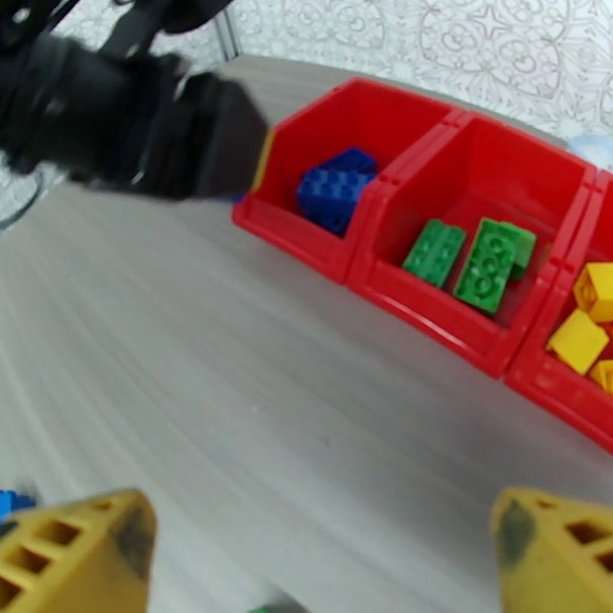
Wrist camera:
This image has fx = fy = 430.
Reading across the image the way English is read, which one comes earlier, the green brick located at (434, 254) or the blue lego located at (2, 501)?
the blue lego
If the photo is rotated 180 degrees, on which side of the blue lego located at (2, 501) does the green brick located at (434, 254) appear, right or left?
left
